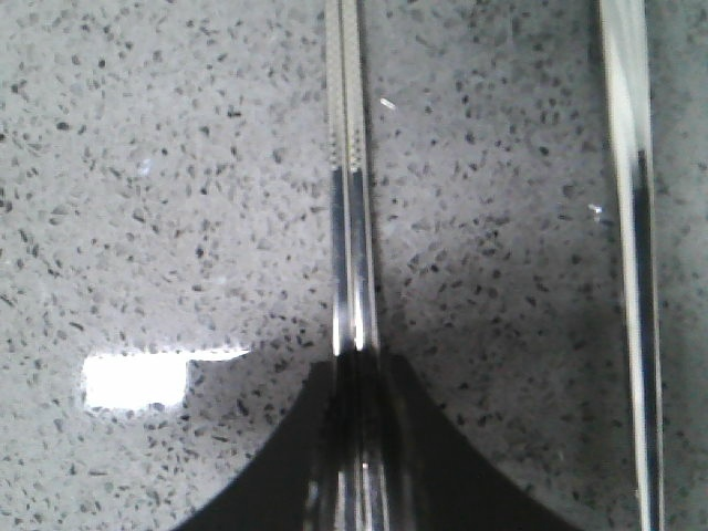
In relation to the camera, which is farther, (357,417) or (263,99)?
(263,99)

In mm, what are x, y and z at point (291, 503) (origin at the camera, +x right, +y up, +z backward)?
(-7, -30, -66)

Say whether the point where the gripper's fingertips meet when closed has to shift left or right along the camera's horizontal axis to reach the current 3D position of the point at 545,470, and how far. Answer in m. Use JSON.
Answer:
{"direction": "right", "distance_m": 0.041}

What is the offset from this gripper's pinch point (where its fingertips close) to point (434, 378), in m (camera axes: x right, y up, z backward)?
(0.016, 0.003, -0.009)

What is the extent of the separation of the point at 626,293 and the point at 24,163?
14.1 cm

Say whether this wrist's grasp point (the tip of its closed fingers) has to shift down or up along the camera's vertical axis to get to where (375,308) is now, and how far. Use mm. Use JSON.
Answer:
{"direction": "up", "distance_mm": 19}

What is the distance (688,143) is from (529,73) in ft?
0.122

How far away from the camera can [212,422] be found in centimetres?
13.0

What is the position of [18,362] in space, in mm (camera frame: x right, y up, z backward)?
(-80, -26, -133)

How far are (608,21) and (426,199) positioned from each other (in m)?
0.054

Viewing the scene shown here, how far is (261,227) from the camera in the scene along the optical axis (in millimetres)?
126

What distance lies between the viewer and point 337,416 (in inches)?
3.50

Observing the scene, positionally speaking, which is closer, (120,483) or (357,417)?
(357,417)

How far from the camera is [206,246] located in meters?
0.128

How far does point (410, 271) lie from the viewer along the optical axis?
0.124 m

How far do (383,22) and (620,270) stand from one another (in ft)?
0.249

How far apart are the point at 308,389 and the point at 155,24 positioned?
9.0 cm

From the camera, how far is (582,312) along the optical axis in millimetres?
122

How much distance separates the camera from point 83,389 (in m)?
0.132

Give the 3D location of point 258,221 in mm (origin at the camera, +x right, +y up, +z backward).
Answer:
(-21, 7, -126)

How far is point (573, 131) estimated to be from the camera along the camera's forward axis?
0.394 ft

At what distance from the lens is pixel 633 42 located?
0.116 m

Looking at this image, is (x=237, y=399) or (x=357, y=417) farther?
(x=237, y=399)

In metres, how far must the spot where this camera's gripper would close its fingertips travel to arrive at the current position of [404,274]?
0.030

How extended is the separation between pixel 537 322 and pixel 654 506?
0.049 metres
